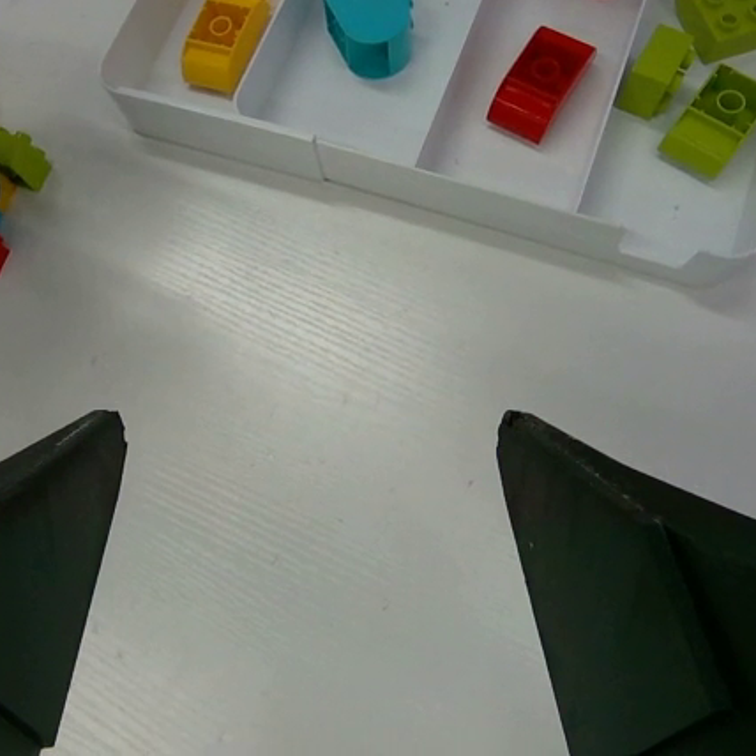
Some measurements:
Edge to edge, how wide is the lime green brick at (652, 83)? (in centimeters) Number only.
2.5
